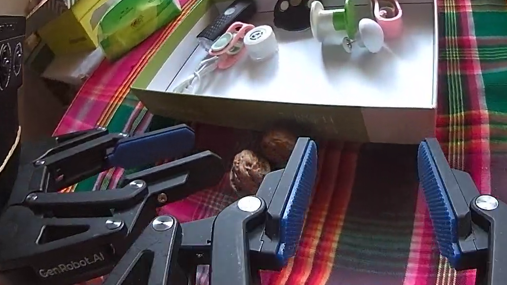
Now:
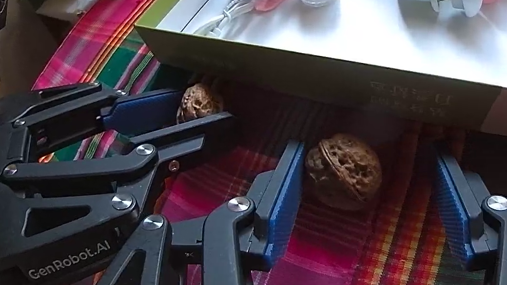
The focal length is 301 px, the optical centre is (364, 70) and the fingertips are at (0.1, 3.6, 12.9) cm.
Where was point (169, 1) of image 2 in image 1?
[156, 65]
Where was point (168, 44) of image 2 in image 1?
[157, 100]
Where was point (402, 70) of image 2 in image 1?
[311, 104]
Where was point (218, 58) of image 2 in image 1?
[193, 108]
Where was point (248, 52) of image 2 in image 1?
[213, 102]
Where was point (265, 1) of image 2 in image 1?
[224, 61]
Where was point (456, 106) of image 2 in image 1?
[341, 125]
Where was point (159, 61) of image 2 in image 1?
[152, 113]
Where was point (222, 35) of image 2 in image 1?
[194, 91]
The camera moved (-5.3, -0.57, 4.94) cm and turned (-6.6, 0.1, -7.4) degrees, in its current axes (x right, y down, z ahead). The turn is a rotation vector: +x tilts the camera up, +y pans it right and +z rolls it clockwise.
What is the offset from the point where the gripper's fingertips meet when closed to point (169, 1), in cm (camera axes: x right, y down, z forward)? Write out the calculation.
Same point in image 1: (156, 65)
Lens distortion: too large to triangulate
Depth by eye ≈ 17.2 cm
Right of the camera ≈ -13.5 cm
Down from the camera ≈ -4.8 cm
Offset = (right, down, depth) - fingertips = (-13.5, -4.8, 17.2) - (0.1, 3.6, 12.9) = (-13.6, -8.4, 4.3) cm
Between the fingers? no
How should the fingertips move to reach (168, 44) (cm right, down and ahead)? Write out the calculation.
Same point in image 1: (157, 100)
Lens distortion: too large to triangulate
Depth by eye ≈ 14.5 cm
Right of the camera ≈ -11.2 cm
Down from the camera ≈ -1.5 cm
Offset = (right, down, depth) - fingertips = (-11.2, -1.5, 14.5) - (0.1, 3.6, 12.9) = (-11.3, -5.1, 1.6) cm
Between the fingers? no
